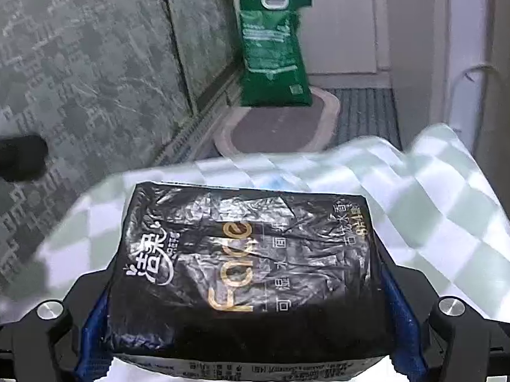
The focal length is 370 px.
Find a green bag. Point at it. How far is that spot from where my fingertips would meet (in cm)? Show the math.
Where the fingertips would meet: pixel (252, 240), depth ≈ 12.9 cm
Green bag: pixel (275, 79), depth ≈ 130.5 cm
Ahead = object depth − fingertip depth = 130.5 − 12.9 = 117.6 cm
Right of the fingertips ≈ 9.1 cm
Down from the fingertips ≈ -25.0 cm
Total distance = √(ahead² + right² + down²) = √(117.6² + 9.1² + (-25.0)²) = 120.6 cm
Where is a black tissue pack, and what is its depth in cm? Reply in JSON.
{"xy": [232, 284], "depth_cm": 8.2}
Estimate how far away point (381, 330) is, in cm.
7.7
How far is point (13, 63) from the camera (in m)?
0.49
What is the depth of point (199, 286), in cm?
8.1
